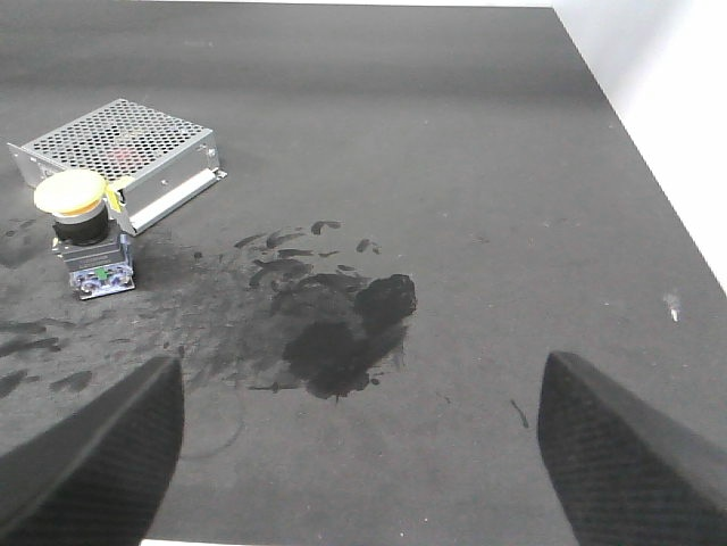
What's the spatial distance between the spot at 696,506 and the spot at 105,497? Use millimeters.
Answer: 82 mm
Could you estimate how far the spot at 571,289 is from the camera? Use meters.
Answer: 0.369 m
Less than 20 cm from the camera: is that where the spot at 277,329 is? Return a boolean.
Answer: False
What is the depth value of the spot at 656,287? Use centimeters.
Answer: 37.0 cm
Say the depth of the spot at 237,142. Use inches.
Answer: 20.3 in
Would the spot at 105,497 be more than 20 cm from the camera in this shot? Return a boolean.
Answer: False
